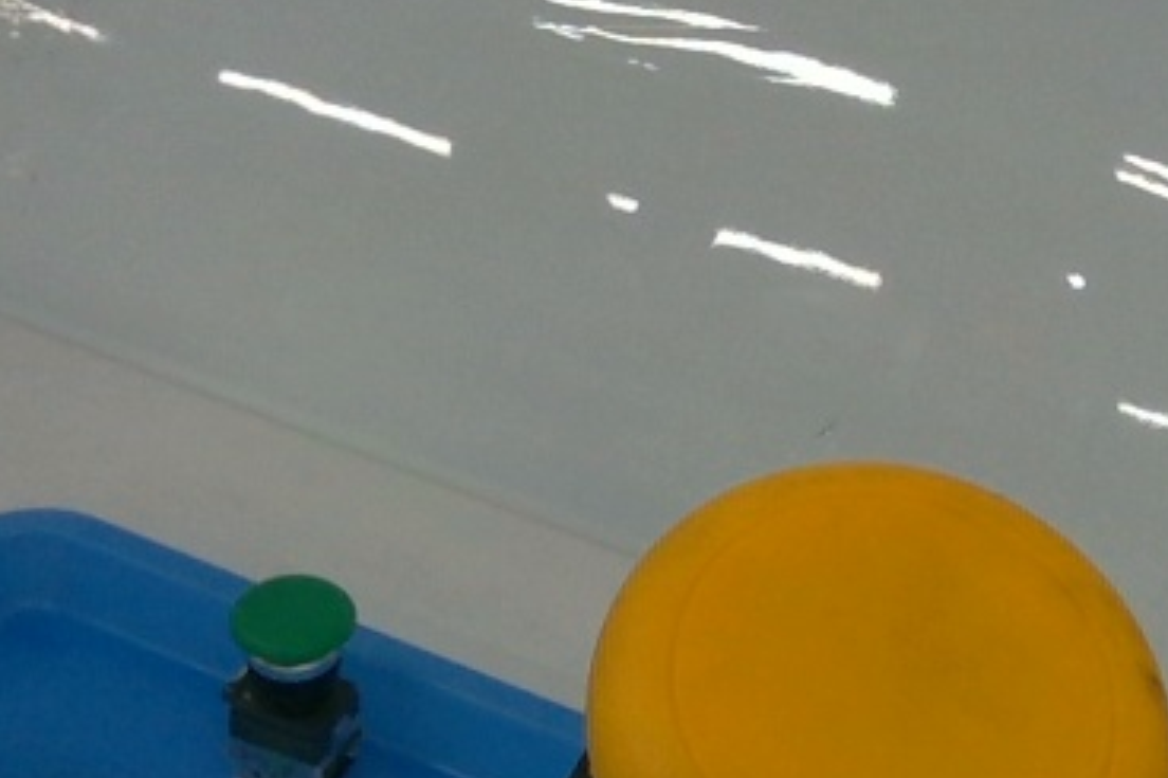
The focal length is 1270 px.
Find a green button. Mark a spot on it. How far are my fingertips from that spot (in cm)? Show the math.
Where the fingertips would meet: pixel (834, 753), depth ≈ 10.1 cm
Green button: pixel (293, 623), depth ≈ 39.0 cm
Forward = object depth - fingertip depth = 39.0 - 10.1 = 28.9 cm
Right of the fingertips ≈ -14.0 cm
Down from the fingertips ≈ 2.6 cm
Distance = √(forward² + right² + down²) = √(28.9² + (-14.0)² + 2.6²) = 32.2 cm
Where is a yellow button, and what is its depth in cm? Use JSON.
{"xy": [877, 722], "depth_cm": 7.2}
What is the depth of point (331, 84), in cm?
59.3
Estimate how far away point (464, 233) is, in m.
0.589
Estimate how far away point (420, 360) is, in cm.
60.4
